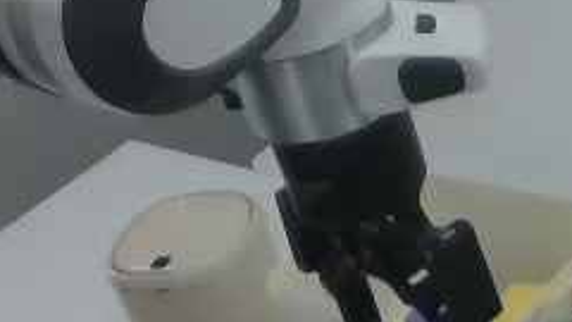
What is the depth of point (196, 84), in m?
0.634
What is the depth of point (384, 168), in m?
0.741
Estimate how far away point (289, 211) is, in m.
0.828
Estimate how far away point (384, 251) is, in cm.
77.6
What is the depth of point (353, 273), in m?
0.852
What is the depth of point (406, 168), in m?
0.752
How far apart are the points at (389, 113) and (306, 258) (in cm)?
13.6
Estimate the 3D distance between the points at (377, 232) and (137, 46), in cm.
20.3
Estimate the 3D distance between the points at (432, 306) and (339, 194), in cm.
8.3
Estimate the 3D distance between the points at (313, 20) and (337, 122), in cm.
5.4
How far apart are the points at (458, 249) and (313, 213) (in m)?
0.078
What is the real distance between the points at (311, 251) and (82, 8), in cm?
27.6
